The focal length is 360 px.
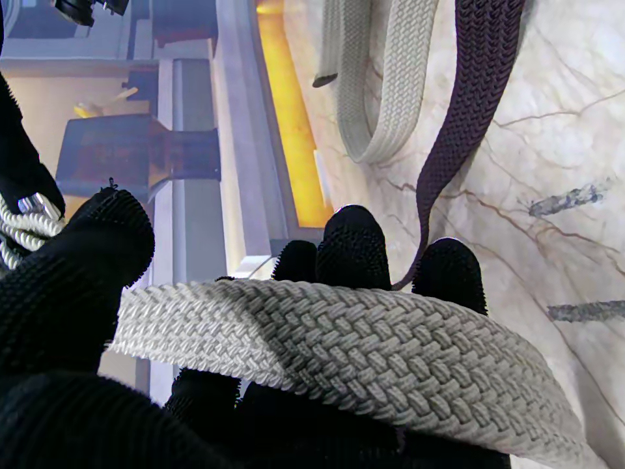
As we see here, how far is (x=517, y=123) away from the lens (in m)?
0.215

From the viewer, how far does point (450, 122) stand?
9.98 inches

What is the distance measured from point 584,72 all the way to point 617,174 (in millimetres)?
48

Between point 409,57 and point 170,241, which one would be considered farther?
point 170,241

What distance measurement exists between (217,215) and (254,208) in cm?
5.9

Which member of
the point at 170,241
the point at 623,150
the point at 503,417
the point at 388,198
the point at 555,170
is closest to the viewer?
the point at 503,417

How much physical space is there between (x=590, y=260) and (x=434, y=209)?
130mm

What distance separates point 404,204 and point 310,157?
31.0cm

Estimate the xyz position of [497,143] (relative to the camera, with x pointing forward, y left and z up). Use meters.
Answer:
(0.232, -0.109, 0.054)

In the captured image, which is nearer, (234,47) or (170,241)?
(170,241)

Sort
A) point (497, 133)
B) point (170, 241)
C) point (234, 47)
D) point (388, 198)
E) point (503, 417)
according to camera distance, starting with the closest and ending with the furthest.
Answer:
point (503, 417) < point (497, 133) < point (388, 198) < point (170, 241) < point (234, 47)

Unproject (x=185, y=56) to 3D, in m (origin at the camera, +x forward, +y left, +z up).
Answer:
(0.700, 0.257, 0.358)

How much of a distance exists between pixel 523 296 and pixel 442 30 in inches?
7.37

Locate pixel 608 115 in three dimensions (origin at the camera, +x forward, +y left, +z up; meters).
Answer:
(0.168, -0.124, 0.050)

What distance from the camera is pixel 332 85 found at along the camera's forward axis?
52.5 centimetres

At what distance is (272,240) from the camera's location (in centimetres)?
53.2

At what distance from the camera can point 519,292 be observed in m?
0.227

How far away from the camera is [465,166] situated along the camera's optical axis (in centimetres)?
26.3

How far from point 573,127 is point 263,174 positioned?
456 mm

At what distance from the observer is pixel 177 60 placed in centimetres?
69.1

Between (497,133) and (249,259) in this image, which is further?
(249,259)

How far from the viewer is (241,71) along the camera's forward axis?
707 mm

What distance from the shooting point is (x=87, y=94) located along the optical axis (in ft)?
1.969
